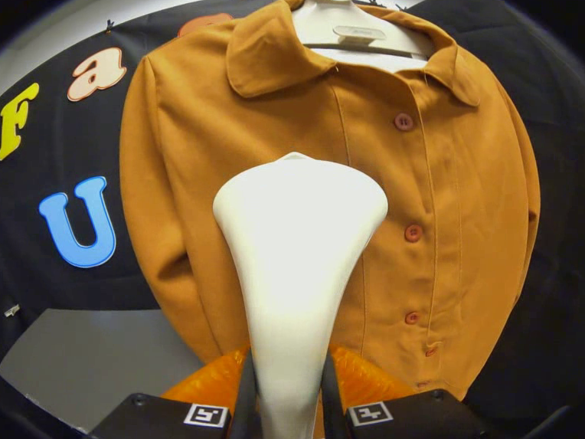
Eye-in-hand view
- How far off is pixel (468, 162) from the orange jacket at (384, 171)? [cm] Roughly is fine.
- Looks like 10 cm.
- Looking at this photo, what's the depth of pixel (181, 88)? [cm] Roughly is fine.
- It's 17 cm away.
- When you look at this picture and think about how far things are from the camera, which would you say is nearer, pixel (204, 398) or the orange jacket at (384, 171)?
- Pixel (204, 398), by the look of it.
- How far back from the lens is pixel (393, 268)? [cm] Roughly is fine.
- 21 cm from the camera.
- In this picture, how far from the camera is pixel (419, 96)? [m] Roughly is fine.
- It's 0.17 m away.
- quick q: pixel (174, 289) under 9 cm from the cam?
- No.
